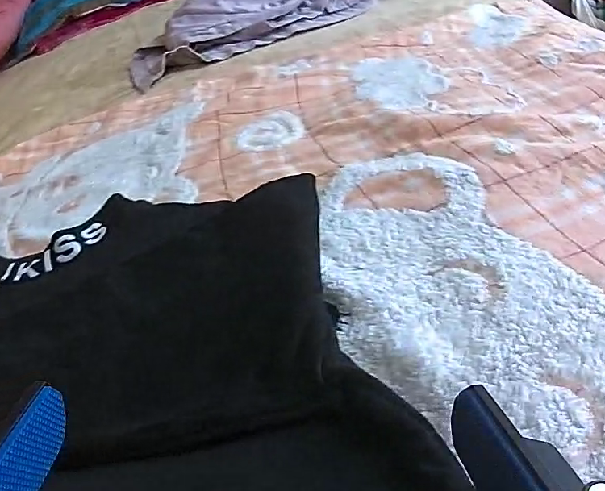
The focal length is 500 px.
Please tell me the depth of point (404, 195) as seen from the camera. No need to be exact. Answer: Approximately 31 centimetres
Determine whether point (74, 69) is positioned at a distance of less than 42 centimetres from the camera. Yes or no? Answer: No
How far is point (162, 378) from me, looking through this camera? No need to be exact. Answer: Approximately 23 centimetres
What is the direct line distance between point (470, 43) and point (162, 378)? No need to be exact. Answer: Approximately 47 centimetres
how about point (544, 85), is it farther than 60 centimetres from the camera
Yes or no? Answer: No
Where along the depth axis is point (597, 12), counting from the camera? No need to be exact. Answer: Approximately 111 centimetres
